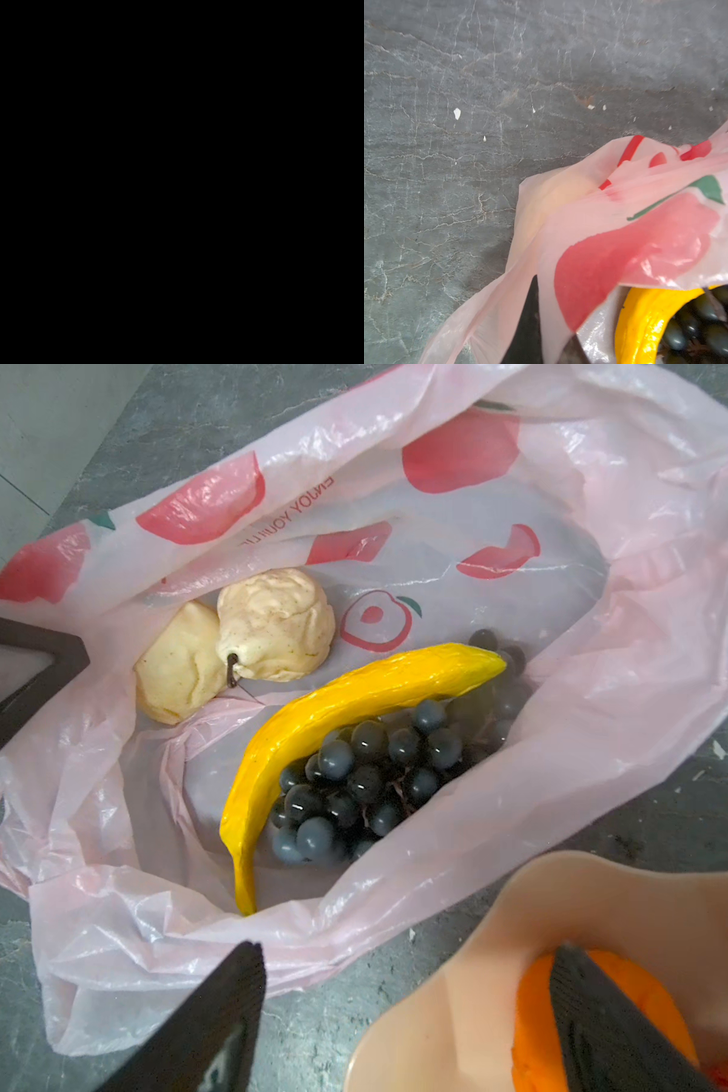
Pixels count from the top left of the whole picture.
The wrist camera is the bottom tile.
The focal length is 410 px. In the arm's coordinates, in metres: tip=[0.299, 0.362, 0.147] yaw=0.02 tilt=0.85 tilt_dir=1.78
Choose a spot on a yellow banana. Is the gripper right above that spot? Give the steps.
Yellow banana: at (341, 717)
Going straight down, the gripper lands at: (459, 922)
Gap right in the image: about -0.058 m
Gap up in the image: about 0.101 m
Image right, in the arm's axes = (cos(yaw), sin(yaw)) = (cos(0.02), sin(0.02)) = (1.000, 0.020)
Image up, in the arm's axes = (-sin(yaw), cos(yaw)) = (-0.020, 1.000)
Move = gap right * image right + gap up * image up = -0.058 * (1.000, 0.020) + 0.101 * (-0.020, 1.000) = (-0.060, 0.100) m
Target = tip + move = (0.299, 0.362) + (-0.060, 0.100) = (0.239, 0.462) m
Distance to move = sqrt((-0.060)^2 + 0.100^2) = 0.117 m
Lined up (within 0.02 m)? 0.117 >= 0.02, so no
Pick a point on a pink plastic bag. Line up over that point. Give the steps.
Pink plastic bag: at (671, 554)
Going straight down, the gripper lands at: (459, 922)
Gap right in the image: about 0.095 m
Gap up in the image: about 0.122 m
Image right, in the arm's axes = (cos(yaw), sin(yaw)) = (cos(0.02), sin(0.02)) = (1.000, 0.020)
Image up, in the arm's axes = (-sin(yaw), cos(yaw)) = (-0.020, 1.000)
Move = gap right * image right + gap up * image up = 0.095 * (1.000, 0.020) + 0.122 * (-0.020, 1.000) = (0.093, 0.124) m
Target = tip + move = (0.299, 0.362) + (0.093, 0.124) = (0.392, 0.486) m
Distance to move = sqrt(0.093^2 + 0.124^2) = 0.155 m
Lined up before moving (within 0.02 m)? 0.155 >= 0.02, so no
